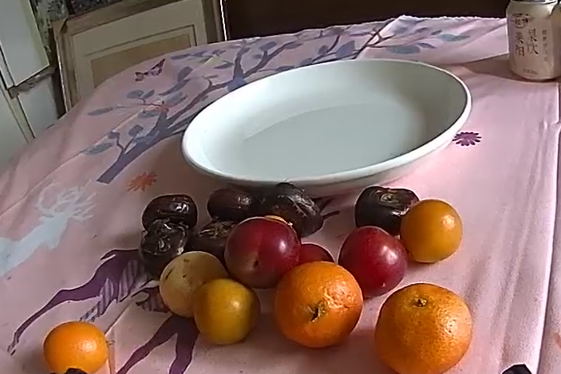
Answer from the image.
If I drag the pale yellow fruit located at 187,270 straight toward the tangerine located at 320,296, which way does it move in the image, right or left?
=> right
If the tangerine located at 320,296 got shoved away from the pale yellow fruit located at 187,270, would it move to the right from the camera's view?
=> yes
